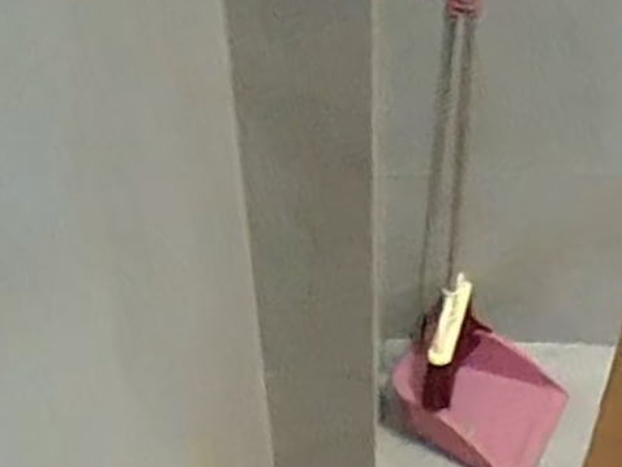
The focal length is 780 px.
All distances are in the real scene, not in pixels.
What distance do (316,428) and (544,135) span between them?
0.586 meters

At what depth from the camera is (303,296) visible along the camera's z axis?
1066mm

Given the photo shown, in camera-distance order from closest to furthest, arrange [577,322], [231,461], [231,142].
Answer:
[231,142] → [231,461] → [577,322]

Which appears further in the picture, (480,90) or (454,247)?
(454,247)

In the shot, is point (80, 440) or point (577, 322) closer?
point (80, 440)

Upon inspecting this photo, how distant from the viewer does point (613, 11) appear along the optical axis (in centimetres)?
117.8

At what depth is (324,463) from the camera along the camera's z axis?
3.865 feet

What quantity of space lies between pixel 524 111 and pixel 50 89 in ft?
2.659

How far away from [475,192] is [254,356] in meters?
0.480

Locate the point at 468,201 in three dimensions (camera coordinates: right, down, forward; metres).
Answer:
(0.260, -0.053, 1.312)

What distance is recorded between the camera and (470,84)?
1.164 m

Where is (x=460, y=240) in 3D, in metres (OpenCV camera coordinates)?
(0.256, 0.012, 1.362)

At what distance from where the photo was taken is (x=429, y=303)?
140.1 cm

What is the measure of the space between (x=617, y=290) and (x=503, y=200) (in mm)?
361

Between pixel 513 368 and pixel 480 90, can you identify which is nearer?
pixel 480 90

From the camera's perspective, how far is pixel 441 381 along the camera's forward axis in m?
1.324

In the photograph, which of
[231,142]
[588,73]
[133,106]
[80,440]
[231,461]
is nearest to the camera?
[133,106]

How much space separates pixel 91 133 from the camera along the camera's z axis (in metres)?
0.721

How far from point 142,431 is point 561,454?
0.708m

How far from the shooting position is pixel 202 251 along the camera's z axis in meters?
0.936

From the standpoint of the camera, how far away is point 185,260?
0.936m

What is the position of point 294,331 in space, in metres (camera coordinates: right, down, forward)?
(-0.024, 0.136, 1.081)

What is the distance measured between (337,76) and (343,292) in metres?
0.332
